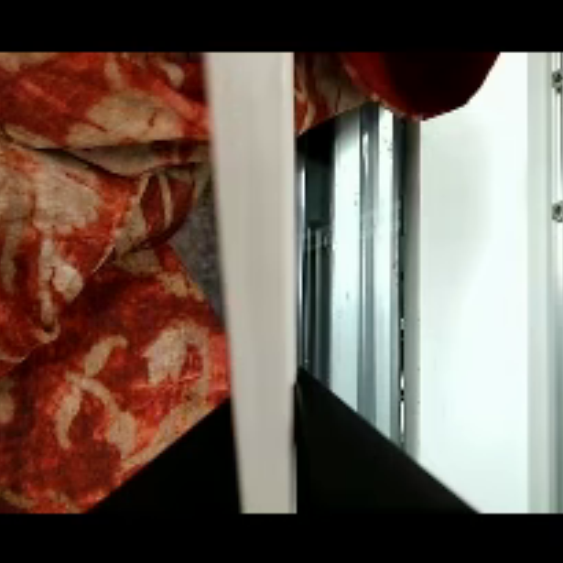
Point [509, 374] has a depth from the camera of 33.0 cm.
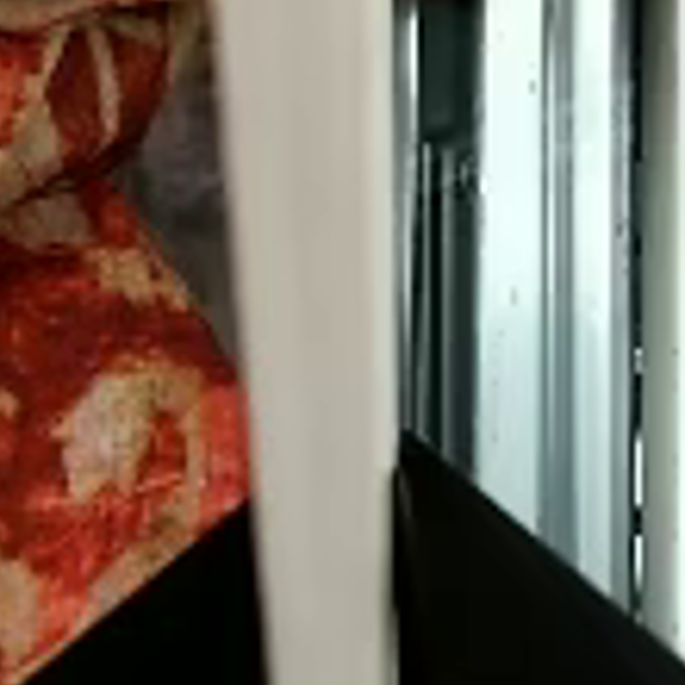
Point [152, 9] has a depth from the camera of 26.6 cm.
